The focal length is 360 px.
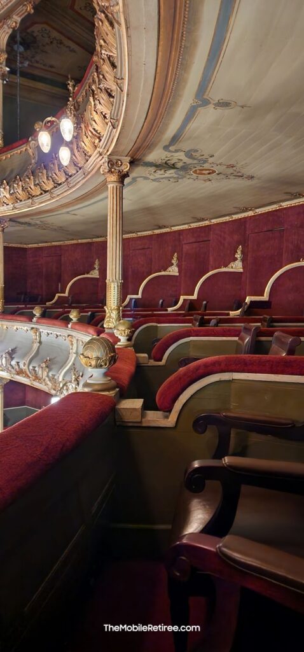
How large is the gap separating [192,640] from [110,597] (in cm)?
38

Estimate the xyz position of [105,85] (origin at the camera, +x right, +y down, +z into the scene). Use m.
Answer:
(-0.47, -2.44, 3.68)

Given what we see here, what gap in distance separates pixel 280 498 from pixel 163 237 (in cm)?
1002

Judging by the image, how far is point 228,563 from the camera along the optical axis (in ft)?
2.70

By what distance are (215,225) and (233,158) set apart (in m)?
4.41

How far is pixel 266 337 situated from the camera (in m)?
3.23

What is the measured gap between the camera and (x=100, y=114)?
423 centimetres

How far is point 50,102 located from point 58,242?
4468mm

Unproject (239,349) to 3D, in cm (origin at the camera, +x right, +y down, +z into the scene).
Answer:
(74, 20, 306)

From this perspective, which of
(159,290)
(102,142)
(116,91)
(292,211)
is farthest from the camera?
(159,290)

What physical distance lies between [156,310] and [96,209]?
104 inches

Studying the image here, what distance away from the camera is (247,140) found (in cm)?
434

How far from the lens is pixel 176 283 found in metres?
10.7

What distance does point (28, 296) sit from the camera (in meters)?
13.8

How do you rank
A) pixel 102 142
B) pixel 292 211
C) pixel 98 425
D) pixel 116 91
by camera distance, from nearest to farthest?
pixel 98 425 < pixel 116 91 < pixel 102 142 < pixel 292 211

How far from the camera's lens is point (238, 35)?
2.54 metres

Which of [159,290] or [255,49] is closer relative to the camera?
[255,49]

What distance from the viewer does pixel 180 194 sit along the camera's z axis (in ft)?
22.8

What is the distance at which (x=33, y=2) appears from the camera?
8.39 meters

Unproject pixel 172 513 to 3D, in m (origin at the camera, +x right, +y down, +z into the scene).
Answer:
(0.10, 0.92, 1.77)

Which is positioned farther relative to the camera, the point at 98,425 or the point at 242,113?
the point at 242,113

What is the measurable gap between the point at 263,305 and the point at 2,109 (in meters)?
9.67
